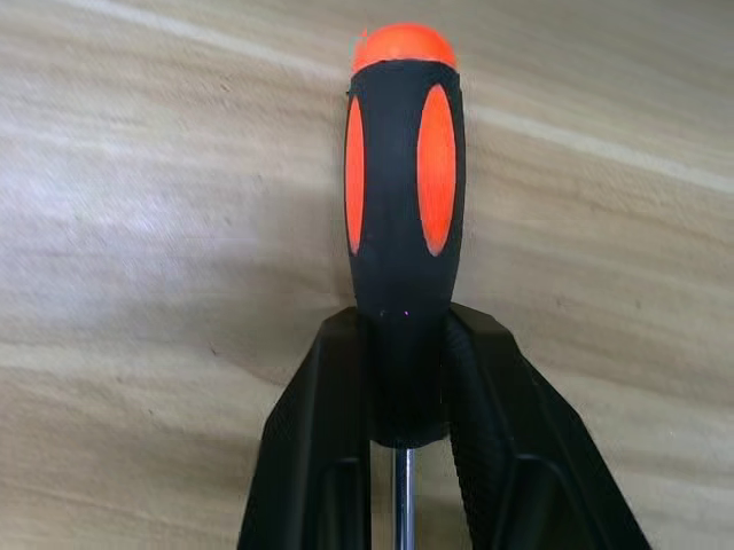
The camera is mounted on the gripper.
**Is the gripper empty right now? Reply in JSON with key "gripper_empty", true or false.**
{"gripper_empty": false}

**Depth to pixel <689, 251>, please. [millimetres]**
The depth is 130 mm.

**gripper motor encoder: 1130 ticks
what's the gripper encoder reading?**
1130 ticks

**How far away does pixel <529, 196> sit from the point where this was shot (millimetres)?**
Pixel <529, 196> sits about 122 mm away.

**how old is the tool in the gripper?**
Can't tell its age from a photo.

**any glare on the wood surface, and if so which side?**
Yes, soft glare on the left.

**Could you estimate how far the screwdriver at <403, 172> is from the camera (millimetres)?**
The screwdriver at <403, 172> sits about 84 mm away.

